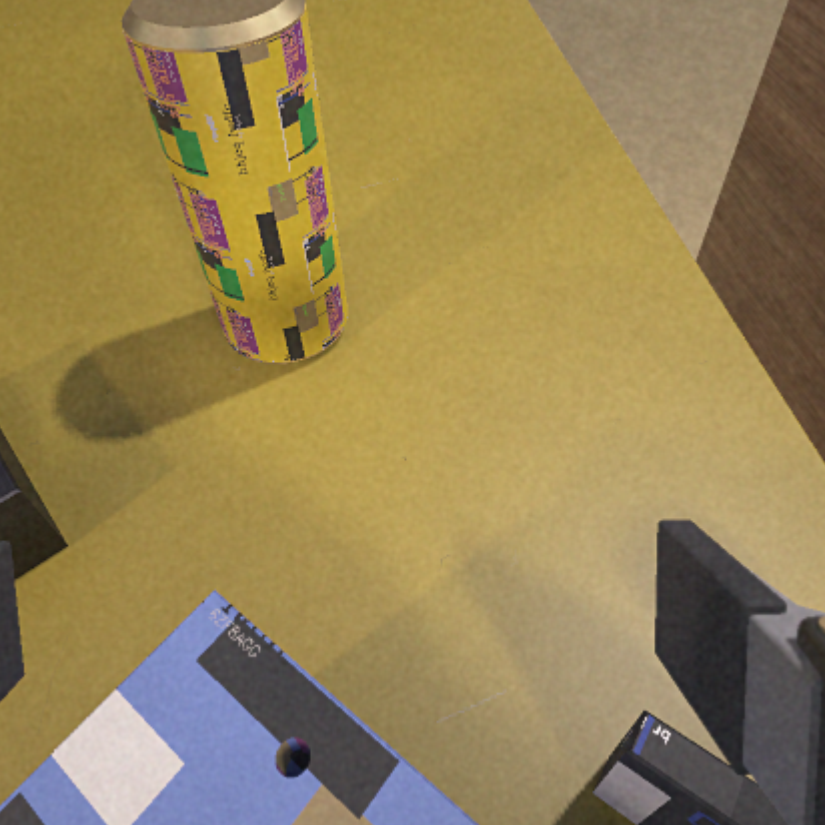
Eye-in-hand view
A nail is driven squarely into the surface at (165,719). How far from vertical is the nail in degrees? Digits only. 0
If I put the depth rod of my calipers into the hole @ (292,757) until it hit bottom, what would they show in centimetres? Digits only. 1.1
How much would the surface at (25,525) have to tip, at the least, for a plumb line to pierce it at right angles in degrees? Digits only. 90
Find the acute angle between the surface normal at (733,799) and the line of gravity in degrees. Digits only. 0
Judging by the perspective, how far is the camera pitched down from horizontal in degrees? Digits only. 52
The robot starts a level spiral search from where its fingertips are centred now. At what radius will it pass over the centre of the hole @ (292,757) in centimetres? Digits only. 1.8
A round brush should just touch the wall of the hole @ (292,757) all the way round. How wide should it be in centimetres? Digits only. 0.6
